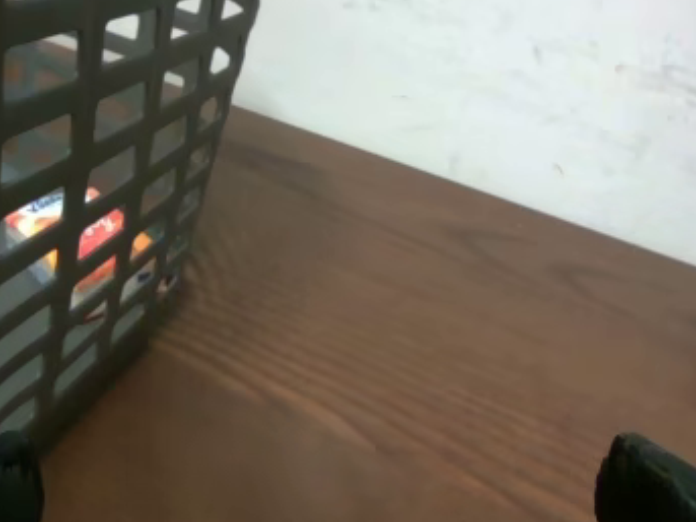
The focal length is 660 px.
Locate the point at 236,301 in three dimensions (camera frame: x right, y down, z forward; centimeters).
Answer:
(-6.8, 2.4, 39.6)

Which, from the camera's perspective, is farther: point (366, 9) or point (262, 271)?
point (366, 9)

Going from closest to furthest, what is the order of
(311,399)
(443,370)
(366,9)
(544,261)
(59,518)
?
(59,518)
(311,399)
(443,370)
(544,261)
(366,9)

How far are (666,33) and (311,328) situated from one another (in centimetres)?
36.9

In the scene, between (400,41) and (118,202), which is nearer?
(118,202)

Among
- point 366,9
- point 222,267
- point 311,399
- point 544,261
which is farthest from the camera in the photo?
point 366,9

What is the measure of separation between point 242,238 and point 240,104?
0.250 metres

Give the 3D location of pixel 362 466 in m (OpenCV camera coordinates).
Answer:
(0.006, 0.097, 0.318)

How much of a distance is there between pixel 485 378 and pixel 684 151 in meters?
0.300

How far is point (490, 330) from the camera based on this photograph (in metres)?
0.436

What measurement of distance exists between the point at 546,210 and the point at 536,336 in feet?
0.656

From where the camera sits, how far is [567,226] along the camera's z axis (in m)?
0.597

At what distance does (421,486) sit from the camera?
0.316m

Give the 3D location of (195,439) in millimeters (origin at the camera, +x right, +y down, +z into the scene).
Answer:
(-71, 82, 305)

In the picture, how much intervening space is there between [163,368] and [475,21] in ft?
1.301

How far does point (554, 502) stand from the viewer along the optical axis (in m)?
0.330

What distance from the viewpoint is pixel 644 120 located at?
0.552m

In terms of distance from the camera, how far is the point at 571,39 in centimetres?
54.1

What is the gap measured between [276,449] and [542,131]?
391 millimetres

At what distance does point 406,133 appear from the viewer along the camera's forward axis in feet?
2.023

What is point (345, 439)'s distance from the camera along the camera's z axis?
32.8 centimetres

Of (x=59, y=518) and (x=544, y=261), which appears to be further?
(x=544, y=261)

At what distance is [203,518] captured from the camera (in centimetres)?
27.3
